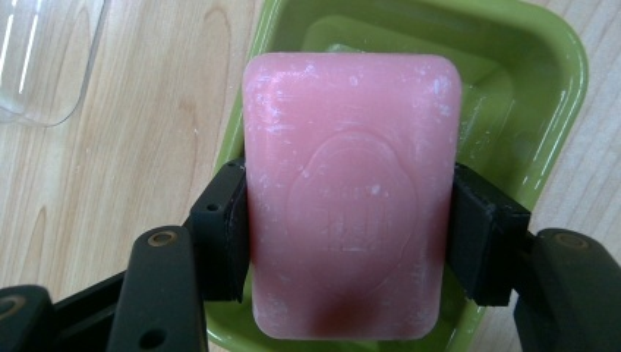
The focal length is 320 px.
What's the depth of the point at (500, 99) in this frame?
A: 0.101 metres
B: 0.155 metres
A
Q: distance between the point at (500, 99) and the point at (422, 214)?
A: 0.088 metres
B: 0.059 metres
B
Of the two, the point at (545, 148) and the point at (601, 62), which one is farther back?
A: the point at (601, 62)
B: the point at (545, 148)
A
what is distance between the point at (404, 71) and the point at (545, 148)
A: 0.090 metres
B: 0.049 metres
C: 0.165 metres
B
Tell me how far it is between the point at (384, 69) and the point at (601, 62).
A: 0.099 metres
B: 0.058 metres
A
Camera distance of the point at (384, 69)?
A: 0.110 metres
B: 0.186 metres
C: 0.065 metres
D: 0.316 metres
C
